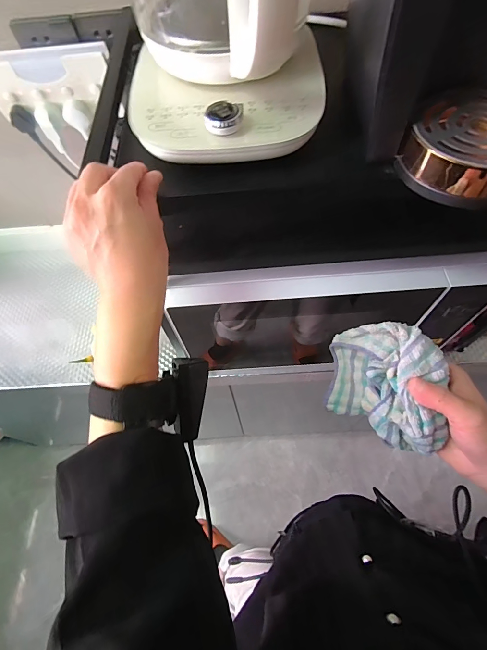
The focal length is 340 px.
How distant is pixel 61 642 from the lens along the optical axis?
195mm

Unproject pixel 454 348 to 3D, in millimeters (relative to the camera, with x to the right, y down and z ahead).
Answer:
(402, 45, 639)

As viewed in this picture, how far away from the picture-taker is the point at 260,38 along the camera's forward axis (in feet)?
0.73

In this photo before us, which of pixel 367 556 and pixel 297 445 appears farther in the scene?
pixel 297 445

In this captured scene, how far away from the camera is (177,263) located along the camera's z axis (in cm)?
39.9

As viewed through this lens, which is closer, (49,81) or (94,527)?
(94,527)

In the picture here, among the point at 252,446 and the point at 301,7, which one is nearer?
the point at 301,7

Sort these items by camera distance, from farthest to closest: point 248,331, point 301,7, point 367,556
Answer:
1. point 248,331
2. point 367,556
3. point 301,7

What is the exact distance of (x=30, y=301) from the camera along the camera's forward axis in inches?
28.88

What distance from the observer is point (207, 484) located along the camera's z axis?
124.8cm

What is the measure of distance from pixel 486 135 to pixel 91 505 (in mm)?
387

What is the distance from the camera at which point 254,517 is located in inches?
47.29

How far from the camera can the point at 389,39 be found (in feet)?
0.70

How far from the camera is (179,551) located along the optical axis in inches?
9.25

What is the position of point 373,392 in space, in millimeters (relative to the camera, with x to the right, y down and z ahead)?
(112, 58, 290)

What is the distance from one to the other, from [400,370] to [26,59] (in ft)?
1.96

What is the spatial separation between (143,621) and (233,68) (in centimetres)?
39.8

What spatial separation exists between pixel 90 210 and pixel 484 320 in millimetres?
596

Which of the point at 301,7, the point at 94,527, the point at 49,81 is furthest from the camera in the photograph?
the point at 49,81

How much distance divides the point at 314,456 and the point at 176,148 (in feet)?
4.07

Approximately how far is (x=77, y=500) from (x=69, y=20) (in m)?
0.57

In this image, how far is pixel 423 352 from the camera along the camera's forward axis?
264 millimetres

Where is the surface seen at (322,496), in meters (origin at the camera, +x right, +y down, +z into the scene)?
(0.288, 0.630, 1.231)
